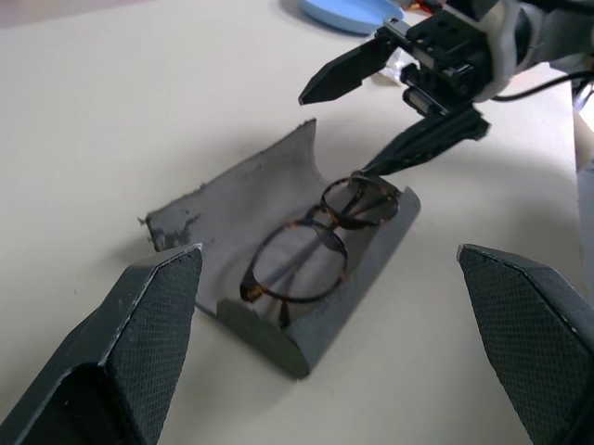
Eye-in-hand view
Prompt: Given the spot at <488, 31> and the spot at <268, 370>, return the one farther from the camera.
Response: Probably the spot at <488, 31>.

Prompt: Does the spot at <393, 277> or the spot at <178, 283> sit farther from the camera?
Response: That's the spot at <393, 277>.

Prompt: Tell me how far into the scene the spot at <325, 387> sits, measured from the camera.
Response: 181 mm or so.

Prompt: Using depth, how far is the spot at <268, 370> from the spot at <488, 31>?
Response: About 236 mm.

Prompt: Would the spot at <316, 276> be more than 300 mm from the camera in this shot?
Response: no

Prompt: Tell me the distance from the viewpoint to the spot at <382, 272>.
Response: The spot at <382, 272> sits about 244 mm away.

